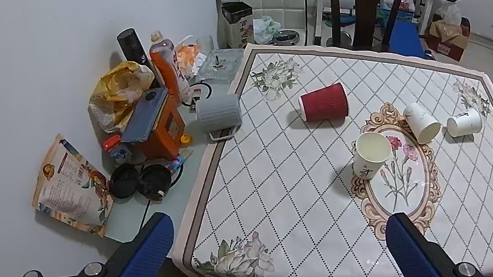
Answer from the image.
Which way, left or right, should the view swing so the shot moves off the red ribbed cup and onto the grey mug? left
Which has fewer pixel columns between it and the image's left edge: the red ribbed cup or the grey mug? the grey mug
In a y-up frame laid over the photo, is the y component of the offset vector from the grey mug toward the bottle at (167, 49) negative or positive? positive
